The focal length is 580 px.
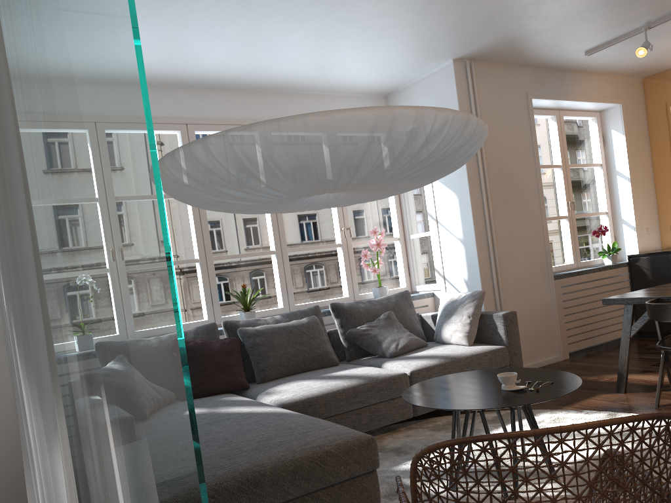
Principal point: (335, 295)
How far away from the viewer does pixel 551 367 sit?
17.4 feet

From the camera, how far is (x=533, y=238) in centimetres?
539

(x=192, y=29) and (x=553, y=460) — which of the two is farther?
(x=192, y=29)

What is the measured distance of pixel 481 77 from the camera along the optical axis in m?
5.11

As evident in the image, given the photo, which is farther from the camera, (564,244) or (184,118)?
(564,244)

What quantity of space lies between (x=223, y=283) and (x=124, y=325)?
5411 centimetres

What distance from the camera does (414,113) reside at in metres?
1.95

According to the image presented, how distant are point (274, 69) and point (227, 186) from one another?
2788 mm

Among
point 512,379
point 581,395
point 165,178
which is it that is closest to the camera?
point 165,178

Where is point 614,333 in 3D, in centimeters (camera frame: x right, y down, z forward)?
(288, 40, 596)

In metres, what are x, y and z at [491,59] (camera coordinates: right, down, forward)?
(1.37, -2.07, 5.09)

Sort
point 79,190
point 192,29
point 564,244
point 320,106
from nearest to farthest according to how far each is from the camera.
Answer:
point 79,190, point 192,29, point 320,106, point 564,244

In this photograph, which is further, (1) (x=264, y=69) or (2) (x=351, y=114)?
(1) (x=264, y=69)

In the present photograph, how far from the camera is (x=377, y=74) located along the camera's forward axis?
200 inches

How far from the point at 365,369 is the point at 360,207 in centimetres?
5109

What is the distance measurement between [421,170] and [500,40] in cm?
298

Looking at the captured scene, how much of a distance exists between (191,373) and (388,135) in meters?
2.37

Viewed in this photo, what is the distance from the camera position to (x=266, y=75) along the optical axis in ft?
15.5

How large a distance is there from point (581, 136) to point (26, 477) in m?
54.5

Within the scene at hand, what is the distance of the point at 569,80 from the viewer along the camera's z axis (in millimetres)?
5749

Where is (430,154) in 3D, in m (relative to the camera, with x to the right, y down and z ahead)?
(0.35, -0.53, 2.17)

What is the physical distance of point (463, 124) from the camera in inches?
83.7

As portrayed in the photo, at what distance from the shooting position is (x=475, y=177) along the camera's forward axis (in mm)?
5028
